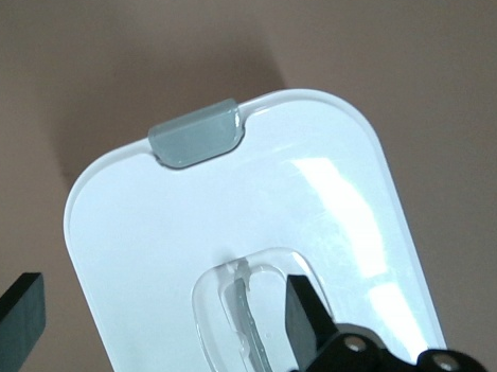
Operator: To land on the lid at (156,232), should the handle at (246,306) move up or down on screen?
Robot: up
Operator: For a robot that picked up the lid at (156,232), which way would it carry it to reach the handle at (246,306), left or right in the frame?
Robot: right
